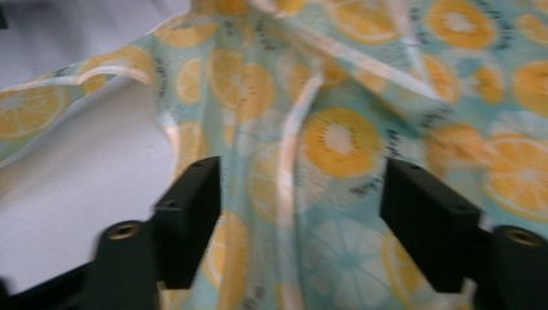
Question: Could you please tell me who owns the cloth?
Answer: Sorry, the photo can't show that.

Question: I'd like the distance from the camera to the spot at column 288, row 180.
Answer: 15.2 centimetres

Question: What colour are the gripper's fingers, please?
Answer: They are black.

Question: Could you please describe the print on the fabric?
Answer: The fabric is printed with citrus fruit slices and some small dark lettering.

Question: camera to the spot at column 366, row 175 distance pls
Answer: 15.3 centimetres

